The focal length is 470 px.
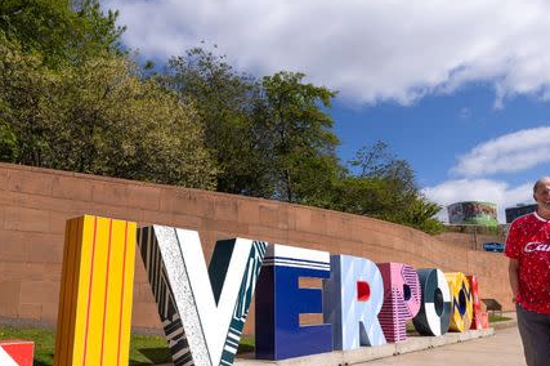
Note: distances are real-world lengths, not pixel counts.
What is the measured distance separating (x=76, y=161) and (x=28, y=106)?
229 centimetres

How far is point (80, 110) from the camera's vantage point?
15.2 m

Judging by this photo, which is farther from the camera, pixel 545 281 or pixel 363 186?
pixel 363 186

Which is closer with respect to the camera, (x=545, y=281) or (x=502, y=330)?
(x=545, y=281)

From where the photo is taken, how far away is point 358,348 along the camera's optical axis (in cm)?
876

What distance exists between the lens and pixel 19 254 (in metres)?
9.56

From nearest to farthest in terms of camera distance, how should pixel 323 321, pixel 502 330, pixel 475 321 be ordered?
pixel 323 321, pixel 475 321, pixel 502 330

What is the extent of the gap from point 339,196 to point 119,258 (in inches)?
966

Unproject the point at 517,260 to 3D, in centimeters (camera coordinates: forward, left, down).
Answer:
(402, -207, 68)

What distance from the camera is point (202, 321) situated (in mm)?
5920

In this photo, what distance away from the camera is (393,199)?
30.9 meters

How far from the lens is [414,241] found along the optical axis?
22394 millimetres

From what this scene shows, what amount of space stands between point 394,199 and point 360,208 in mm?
3106

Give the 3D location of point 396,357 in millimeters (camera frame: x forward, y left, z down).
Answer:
(9374, -2478, 3593)

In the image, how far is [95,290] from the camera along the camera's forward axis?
4.81 m

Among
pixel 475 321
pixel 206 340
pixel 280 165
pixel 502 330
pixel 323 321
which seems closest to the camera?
pixel 206 340

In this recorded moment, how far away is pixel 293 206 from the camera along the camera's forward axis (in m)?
14.6

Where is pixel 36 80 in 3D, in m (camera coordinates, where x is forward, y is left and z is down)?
(15.13, 7.57, -3.19)

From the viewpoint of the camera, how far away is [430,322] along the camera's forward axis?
37.8ft

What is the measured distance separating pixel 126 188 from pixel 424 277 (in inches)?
302

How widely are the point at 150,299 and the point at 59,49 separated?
1542 centimetres

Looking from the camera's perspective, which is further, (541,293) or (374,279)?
(374,279)

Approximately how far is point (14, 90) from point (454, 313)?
14.9 metres
